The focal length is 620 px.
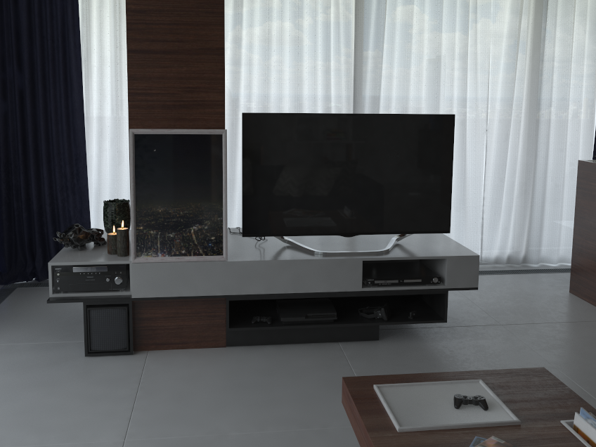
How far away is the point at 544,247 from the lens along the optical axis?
5.29m

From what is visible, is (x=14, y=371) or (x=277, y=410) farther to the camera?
(x=14, y=371)

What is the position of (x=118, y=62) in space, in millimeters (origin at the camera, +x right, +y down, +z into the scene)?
(-1322, -1187, 4498)

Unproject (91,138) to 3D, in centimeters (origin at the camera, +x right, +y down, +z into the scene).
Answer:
(-155, -64, 463)

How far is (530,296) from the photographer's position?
4449 millimetres

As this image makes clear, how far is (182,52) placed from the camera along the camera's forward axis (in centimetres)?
315

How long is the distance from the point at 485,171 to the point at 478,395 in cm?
319

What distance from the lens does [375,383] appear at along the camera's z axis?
91.0 inches

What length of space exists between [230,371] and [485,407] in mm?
1459

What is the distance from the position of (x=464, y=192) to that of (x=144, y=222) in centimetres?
279

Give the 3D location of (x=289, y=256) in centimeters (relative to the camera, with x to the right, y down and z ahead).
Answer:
(-4, 18, 346)

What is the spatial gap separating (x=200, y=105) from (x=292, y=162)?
2.02 feet

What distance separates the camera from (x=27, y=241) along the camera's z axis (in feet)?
15.0

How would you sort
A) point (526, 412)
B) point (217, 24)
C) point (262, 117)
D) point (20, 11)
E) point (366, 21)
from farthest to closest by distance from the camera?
point (366, 21) > point (20, 11) > point (262, 117) > point (217, 24) > point (526, 412)

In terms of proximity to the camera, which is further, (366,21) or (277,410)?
(366,21)

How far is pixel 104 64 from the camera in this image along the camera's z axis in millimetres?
4535

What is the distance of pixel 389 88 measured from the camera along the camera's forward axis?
15.8ft

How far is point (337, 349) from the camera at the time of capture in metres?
3.48

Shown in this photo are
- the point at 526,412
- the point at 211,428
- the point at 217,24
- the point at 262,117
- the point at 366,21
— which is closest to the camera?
the point at 526,412

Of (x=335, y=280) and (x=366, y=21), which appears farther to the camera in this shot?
(x=366, y=21)

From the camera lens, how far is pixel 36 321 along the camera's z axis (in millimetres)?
3854

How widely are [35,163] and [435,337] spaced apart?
9.99 feet

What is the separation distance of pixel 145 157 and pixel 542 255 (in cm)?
360
